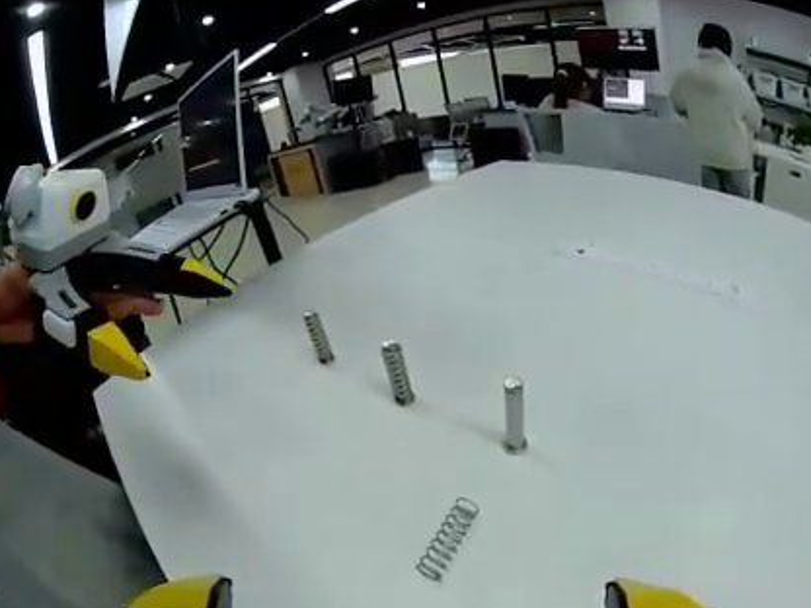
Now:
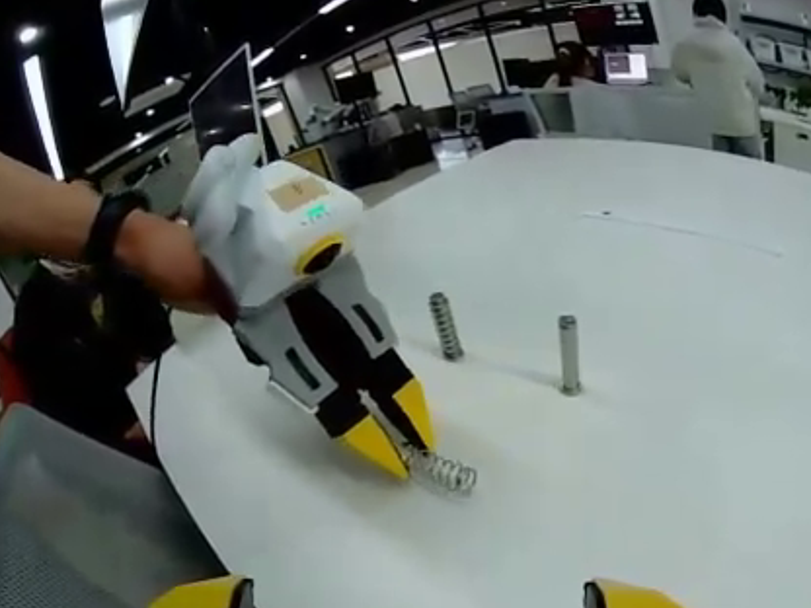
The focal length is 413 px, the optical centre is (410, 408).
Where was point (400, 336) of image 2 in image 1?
[353, 372]
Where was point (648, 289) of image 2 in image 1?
[610, 341]
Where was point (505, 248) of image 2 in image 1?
[473, 283]
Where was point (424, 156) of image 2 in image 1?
[413, 165]
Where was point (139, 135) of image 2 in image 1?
[134, 119]
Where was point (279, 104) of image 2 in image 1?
[276, 99]
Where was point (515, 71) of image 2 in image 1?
[513, 86]
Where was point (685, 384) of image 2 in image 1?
[632, 449]
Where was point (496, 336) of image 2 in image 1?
[449, 381]
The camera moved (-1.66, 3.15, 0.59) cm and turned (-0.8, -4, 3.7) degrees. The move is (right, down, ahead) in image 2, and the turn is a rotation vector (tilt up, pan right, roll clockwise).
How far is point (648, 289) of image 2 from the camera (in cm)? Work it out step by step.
In image 1: (610, 341)
Lens distortion: too large to triangulate
Estimated depth ≈ 33.4 cm
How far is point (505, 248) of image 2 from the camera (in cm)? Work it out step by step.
In image 1: (473, 283)
Lens distortion: too large to triangulate
Estimated depth ≈ 46.7 cm
